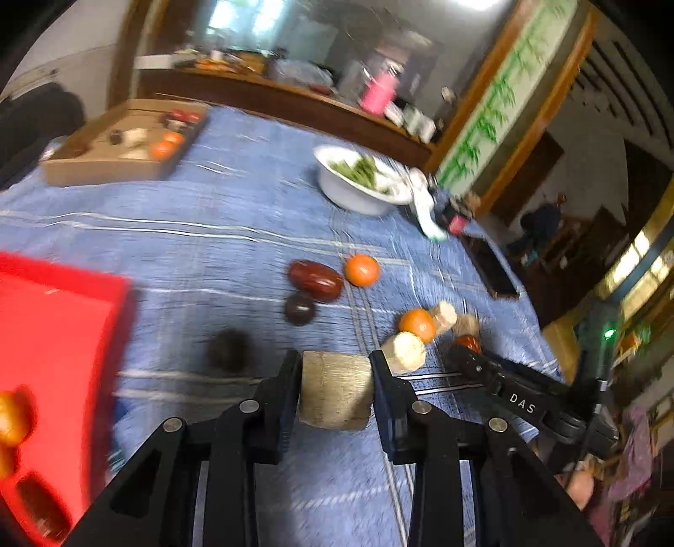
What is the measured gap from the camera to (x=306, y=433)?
0.485 feet

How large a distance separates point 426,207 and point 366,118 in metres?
0.436

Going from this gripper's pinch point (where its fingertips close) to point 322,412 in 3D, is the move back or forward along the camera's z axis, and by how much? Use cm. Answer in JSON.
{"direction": "back", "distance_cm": 3.1}

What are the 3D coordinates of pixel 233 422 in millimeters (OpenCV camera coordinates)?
(-29, 39, 65)

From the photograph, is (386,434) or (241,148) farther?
(241,148)

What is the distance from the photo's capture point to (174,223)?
0.213 m

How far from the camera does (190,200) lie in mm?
238

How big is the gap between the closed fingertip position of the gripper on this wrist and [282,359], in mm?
59

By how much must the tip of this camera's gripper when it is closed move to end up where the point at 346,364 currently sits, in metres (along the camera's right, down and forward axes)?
(0.006, -0.003, -0.023)

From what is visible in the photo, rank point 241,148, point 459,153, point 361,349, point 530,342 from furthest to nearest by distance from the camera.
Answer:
point 459,153
point 241,148
point 530,342
point 361,349

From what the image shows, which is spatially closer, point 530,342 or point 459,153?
point 530,342

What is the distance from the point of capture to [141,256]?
0.177 metres

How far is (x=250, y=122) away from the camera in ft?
1.459

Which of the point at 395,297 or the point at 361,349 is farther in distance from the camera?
the point at 395,297

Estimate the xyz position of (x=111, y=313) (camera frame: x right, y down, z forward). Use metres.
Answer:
(-0.130, 0.014, 0.111)

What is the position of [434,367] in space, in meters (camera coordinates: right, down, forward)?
(0.096, 0.073, 0.223)

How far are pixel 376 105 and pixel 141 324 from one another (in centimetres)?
79.0

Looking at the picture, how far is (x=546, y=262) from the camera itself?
2495 millimetres

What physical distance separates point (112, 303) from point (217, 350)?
0.078 meters

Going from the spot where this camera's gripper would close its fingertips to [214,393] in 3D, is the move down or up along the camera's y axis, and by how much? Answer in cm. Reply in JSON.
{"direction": "down", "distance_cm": 3.0}

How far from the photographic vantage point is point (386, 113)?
0.659 m

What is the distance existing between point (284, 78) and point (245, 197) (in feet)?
2.465

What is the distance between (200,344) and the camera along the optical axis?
0.157m

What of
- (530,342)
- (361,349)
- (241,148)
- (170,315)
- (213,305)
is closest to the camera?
(170,315)

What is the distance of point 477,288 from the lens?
358 mm

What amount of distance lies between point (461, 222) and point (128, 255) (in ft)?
1.643

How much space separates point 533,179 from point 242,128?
175.66 inches
